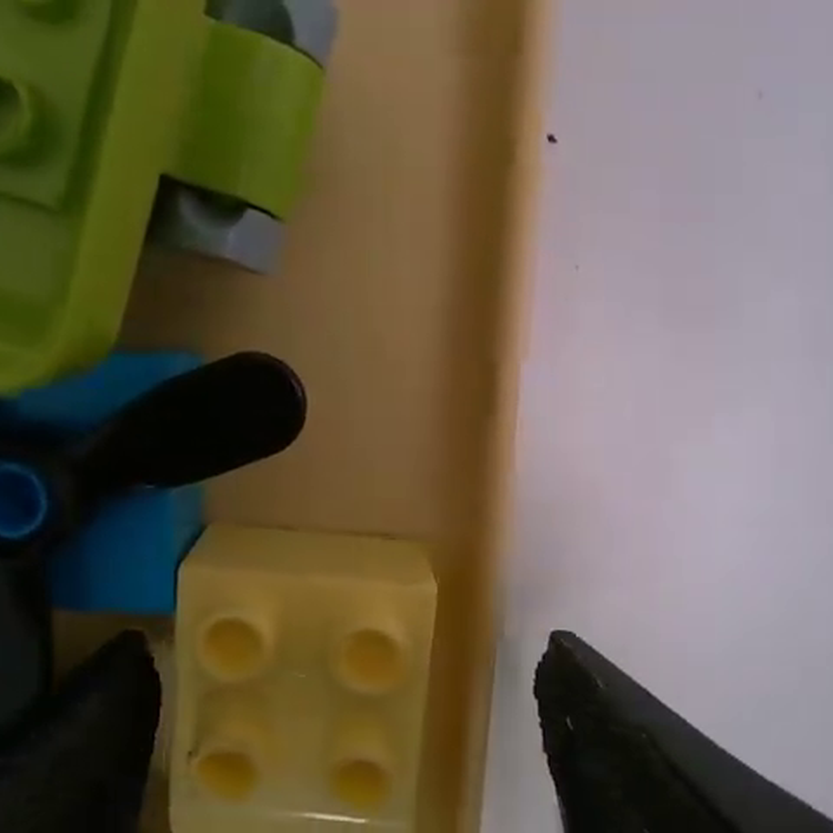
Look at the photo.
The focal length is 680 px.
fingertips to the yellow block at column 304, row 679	12 mm
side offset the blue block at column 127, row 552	Left 27 mm
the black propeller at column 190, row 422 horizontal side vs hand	Left
